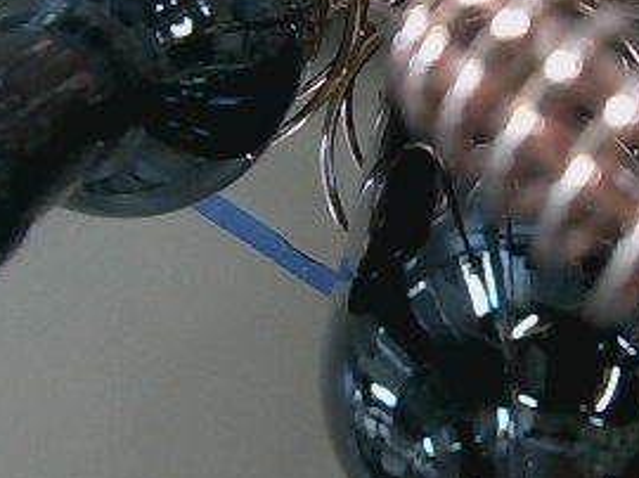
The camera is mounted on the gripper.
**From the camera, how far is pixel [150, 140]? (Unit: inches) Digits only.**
7.9

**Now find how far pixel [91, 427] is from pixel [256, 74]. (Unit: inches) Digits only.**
10.2

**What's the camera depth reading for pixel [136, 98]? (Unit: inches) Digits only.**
7.4

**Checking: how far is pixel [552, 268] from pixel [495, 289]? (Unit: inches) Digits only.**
0.4

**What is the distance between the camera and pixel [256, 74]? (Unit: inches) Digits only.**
8.5

